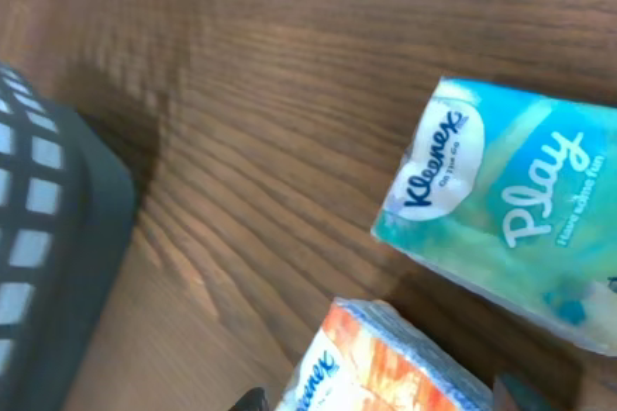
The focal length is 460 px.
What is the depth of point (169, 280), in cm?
25.1
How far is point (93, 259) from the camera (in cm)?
26.6
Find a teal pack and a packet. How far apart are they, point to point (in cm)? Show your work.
Teal pack: pixel (554, 196), depth ≈ 10.4 cm
Packet: pixel (385, 410), depth ≈ 12.5 cm
Difference in the image plane ≈ 6.8 cm
Depth difference = 12.5 − 10.4 = 2.1 cm
Total distance = √(difference in the image plane² + depth difference²) = √(6.8² + 2.1²) = 7.1 cm
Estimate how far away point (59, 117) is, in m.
0.286
